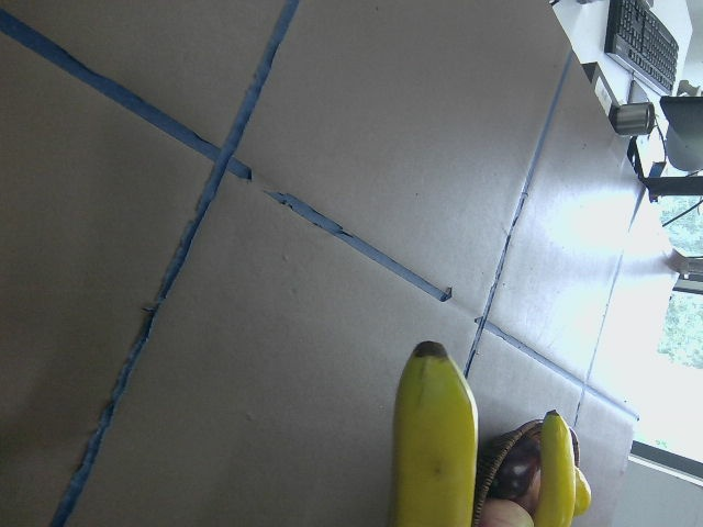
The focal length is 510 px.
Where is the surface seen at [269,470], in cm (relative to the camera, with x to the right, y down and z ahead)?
(-6.7, 16.5, 41.2)

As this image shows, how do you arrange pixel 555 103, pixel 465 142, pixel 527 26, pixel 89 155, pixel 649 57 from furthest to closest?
pixel 649 57 > pixel 555 103 > pixel 527 26 > pixel 465 142 > pixel 89 155

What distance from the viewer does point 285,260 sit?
397mm

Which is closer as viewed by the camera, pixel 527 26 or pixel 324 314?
pixel 324 314

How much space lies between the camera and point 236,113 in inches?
13.84

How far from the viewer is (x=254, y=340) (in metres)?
0.39

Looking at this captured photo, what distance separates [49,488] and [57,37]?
25.3 centimetres

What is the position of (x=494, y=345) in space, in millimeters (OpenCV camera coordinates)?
(181, 100, 650)

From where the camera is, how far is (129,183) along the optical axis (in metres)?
0.31

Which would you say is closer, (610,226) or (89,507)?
(89,507)

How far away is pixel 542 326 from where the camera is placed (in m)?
0.74

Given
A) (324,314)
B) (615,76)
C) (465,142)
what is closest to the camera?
(324,314)

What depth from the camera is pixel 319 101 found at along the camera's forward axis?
0.40 metres

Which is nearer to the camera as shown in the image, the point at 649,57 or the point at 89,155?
the point at 89,155

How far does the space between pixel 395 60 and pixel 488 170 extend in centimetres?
19.0

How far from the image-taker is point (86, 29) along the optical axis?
0.28 m

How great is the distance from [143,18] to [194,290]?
0.17 metres

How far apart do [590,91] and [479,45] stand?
30.7cm

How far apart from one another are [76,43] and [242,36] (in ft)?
0.35

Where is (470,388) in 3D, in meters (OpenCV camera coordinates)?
(0.144, 0.148, 0.621)

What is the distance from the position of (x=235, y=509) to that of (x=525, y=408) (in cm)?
48.3

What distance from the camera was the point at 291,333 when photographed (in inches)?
16.15

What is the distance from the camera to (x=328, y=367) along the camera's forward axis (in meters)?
0.45
